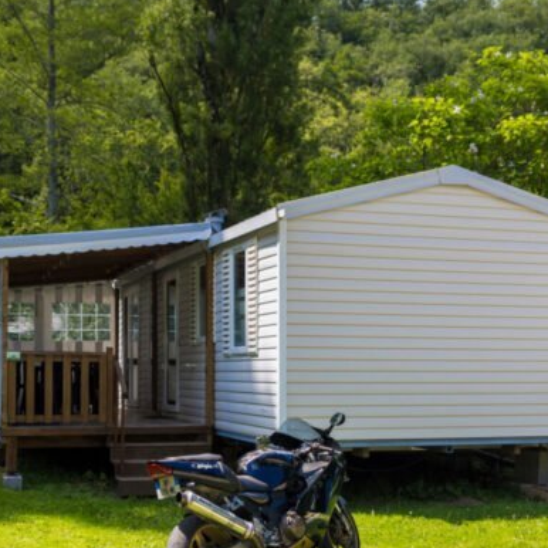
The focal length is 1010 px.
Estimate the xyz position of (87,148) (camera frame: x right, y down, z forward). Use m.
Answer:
(-4.99, -3.36, 27.42)

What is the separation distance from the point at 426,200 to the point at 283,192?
29.6 feet

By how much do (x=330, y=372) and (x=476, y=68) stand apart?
25.3 metres

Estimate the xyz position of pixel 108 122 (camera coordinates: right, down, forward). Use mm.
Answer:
(-4571, -4186, 28365)

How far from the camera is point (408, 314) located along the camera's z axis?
34.8ft

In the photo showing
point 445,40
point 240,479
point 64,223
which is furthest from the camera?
point 445,40

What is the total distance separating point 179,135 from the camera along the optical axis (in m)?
19.5

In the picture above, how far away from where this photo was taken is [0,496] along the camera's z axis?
1077 centimetres

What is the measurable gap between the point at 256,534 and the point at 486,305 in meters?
5.18

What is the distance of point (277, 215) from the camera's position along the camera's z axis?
10.2 m

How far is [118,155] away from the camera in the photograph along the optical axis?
2708 centimetres

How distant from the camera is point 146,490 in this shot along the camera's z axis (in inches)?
433

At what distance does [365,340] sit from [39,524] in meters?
3.66

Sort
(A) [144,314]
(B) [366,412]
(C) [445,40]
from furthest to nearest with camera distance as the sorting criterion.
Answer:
(C) [445,40]
(A) [144,314]
(B) [366,412]

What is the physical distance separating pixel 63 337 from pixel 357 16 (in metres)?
29.5

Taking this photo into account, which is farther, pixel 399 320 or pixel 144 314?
pixel 144 314

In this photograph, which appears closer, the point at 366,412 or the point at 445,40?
the point at 366,412

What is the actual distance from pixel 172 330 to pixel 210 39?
7010 millimetres

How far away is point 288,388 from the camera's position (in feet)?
33.2

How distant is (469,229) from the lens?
10.8 meters

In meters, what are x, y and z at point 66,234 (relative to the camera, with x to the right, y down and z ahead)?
(-2.38, -0.45, 11.73)

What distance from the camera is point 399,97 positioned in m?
27.3

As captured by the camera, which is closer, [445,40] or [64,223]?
[64,223]
